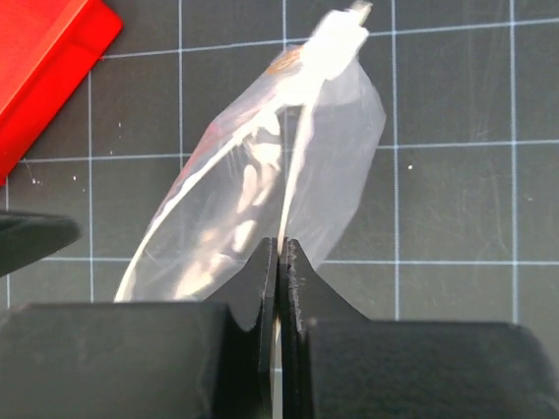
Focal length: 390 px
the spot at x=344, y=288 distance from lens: 0.370 m
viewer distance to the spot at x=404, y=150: 0.357 m
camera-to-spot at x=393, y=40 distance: 0.356 m
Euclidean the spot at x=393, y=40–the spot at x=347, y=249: 0.202 m
